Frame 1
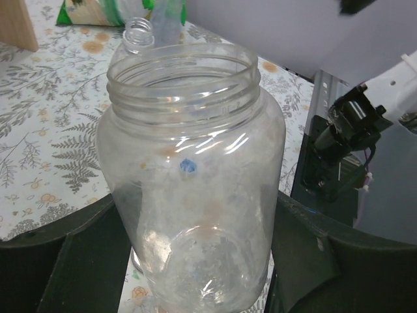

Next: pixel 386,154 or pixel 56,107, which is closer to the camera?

pixel 56,107

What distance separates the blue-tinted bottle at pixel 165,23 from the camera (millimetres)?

375 millimetres

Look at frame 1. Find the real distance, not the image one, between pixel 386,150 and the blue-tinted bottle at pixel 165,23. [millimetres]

555 millimetres

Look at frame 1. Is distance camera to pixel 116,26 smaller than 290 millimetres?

nope

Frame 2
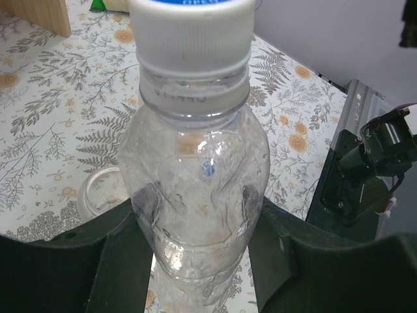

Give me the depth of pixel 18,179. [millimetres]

335 millimetres

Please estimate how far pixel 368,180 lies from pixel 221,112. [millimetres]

522 millimetres

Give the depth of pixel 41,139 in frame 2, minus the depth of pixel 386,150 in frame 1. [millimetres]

-218 millimetres

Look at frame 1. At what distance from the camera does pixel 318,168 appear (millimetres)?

485 millimetres

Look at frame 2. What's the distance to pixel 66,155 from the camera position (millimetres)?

367 millimetres

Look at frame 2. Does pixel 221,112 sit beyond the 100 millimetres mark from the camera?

nope

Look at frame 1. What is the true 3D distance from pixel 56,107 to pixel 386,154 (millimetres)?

684 millimetres

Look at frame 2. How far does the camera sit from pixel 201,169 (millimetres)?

72 millimetres

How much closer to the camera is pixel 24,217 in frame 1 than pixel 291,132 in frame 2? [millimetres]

190 millimetres

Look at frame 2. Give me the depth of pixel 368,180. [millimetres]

486 millimetres

